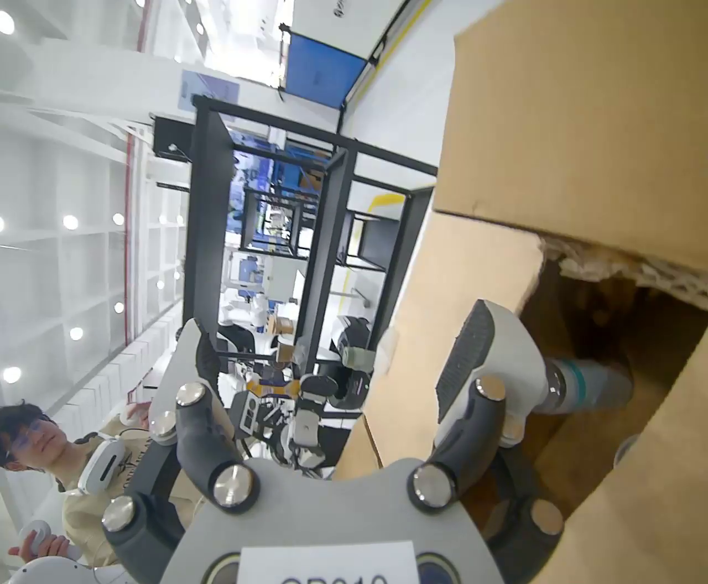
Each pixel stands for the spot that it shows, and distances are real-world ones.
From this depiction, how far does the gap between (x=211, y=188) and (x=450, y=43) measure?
1999 millimetres

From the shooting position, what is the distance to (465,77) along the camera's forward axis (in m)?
0.169

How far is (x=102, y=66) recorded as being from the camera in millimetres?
2572

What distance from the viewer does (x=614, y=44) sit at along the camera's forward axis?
8.2 centimetres

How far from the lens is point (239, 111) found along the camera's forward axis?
1.692ft

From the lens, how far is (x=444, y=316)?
0.632 feet

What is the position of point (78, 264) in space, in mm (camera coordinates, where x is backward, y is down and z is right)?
(-3789, -464, -4003)

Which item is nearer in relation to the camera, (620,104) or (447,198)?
(620,104)

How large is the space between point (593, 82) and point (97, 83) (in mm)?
4412

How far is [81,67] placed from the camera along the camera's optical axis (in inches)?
99.60

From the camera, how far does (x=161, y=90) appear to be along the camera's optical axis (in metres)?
2.765

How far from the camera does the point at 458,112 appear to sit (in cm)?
18.0

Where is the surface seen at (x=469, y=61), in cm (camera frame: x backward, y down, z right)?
(-16.3, -15.3, 8.0)

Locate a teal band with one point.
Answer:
[581, 384]

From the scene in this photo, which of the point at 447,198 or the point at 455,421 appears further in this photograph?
the point at 447,198

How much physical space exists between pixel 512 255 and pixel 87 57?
4.543 m

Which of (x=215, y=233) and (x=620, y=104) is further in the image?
(x=215, y=233)

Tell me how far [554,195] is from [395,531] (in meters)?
0.140
